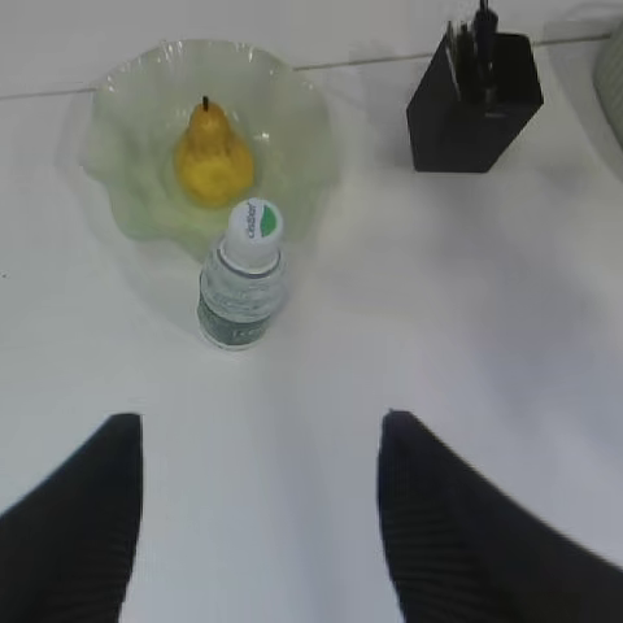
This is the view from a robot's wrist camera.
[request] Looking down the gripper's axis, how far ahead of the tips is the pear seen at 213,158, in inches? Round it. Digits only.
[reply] 17
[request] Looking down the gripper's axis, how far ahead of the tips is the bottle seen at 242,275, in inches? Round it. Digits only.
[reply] 11
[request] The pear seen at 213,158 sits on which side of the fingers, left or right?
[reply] left
